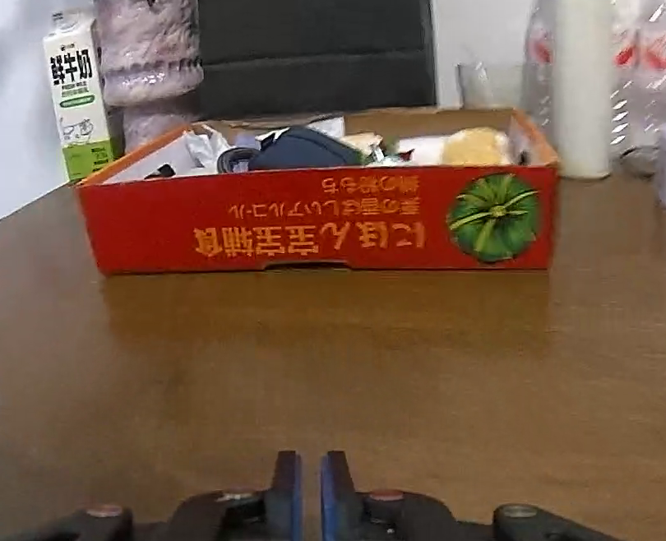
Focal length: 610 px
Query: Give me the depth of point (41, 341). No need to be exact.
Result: Its depth is about 0.35 metres.
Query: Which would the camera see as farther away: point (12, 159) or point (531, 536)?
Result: Probably point (12, 159).
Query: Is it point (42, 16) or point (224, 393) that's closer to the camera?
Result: It looks like point (224, 393) is nearer.
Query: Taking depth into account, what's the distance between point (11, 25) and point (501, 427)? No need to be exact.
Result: Around 0.91 metres.
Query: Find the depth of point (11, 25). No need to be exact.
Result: The depth is 0.80 metres.
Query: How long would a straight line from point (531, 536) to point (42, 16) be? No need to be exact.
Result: Estimated: 0.94 metres.
